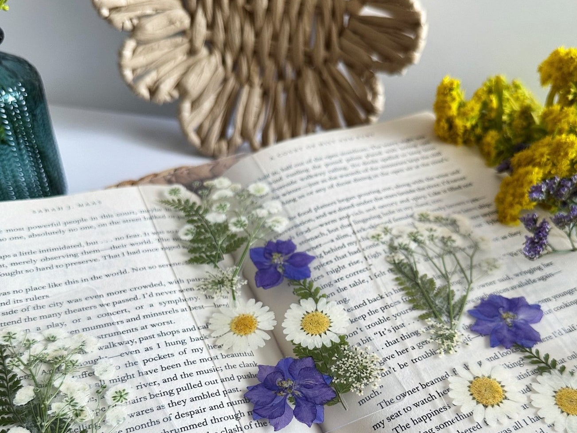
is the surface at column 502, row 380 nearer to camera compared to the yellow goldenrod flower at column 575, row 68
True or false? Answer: True.
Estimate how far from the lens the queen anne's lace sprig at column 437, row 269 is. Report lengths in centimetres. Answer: 36.1
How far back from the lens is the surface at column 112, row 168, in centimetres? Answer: 47.3
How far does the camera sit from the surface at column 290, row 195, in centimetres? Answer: 38.7
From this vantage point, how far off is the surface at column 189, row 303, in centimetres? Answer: 34.6
